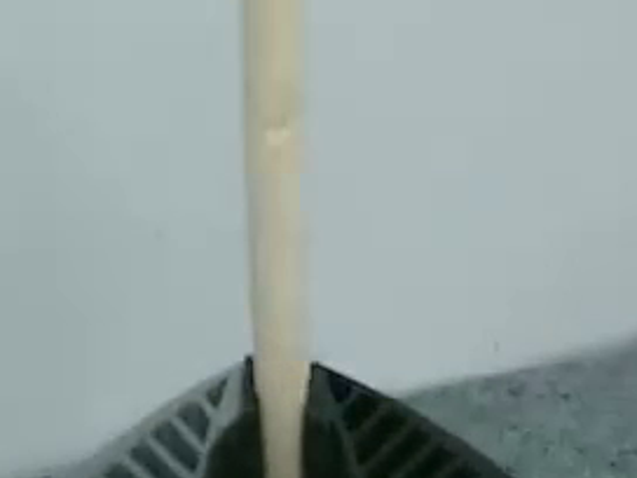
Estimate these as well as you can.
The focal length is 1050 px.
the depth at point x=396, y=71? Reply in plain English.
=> Estimated at 44.3 cm.
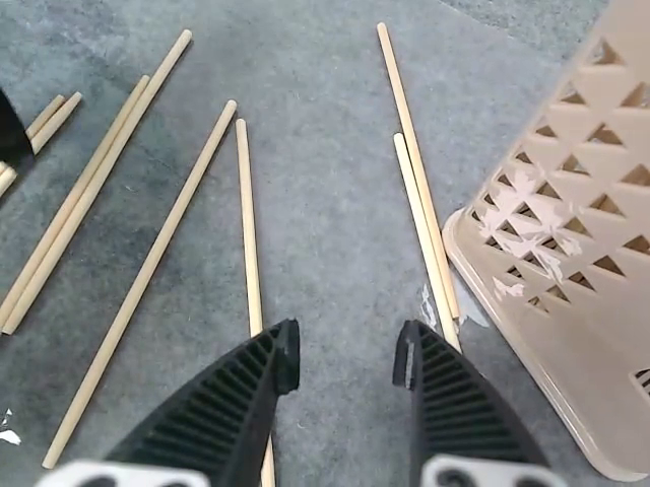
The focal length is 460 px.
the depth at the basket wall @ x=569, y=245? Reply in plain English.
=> Estimated at 16.3 cm.
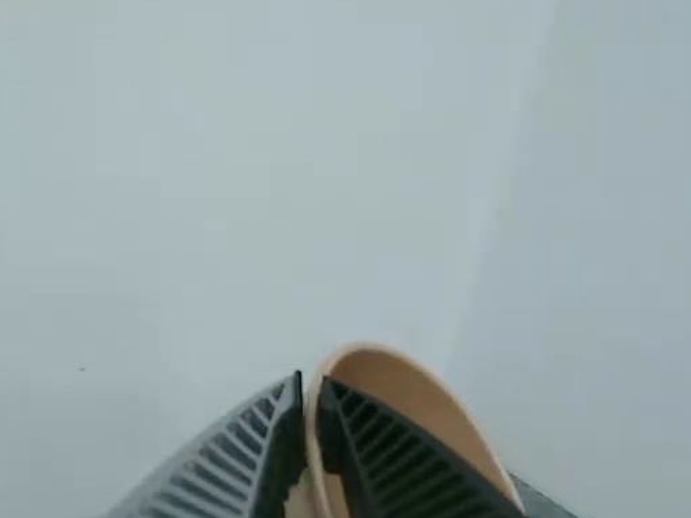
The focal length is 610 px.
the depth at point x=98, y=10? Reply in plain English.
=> Estimated at 35.4 cm.
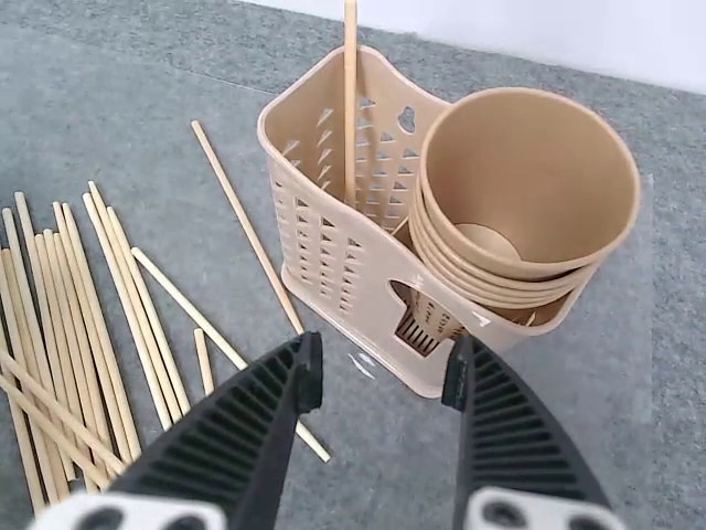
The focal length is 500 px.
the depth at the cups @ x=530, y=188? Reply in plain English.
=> Estimated at 21.5 cm.
